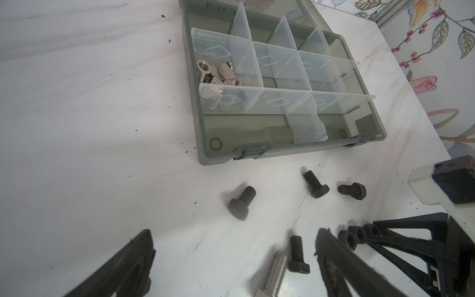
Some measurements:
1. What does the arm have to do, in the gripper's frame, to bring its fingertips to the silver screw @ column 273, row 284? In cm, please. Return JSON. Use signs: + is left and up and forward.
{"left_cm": -3.9, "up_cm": -10.4, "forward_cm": 2.8}
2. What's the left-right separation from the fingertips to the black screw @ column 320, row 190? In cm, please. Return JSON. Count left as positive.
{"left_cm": -11.6}
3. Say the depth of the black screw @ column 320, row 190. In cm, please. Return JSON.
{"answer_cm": 22.2}
